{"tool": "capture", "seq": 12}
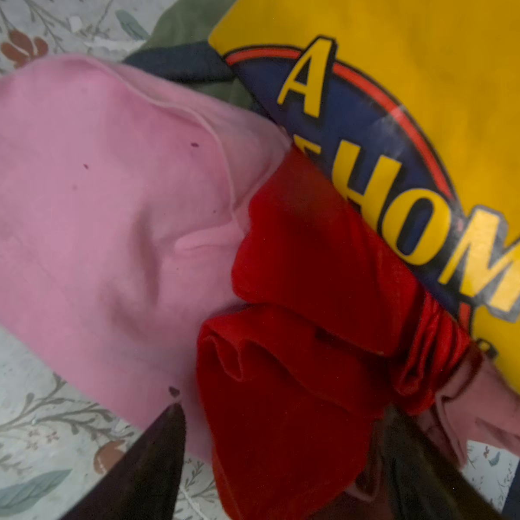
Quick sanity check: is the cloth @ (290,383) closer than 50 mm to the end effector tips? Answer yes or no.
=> Yes.
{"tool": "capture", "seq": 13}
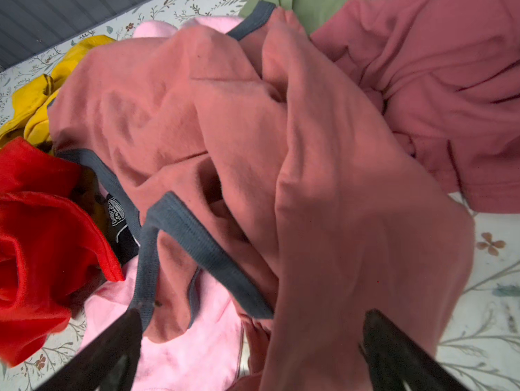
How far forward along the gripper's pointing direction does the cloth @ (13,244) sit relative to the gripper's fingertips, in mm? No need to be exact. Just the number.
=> 74
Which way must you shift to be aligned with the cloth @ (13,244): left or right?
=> left
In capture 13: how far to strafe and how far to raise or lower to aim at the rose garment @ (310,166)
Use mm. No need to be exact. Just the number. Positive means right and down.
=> [+32, -41]
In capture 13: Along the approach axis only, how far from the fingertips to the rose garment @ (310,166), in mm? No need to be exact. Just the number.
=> 54
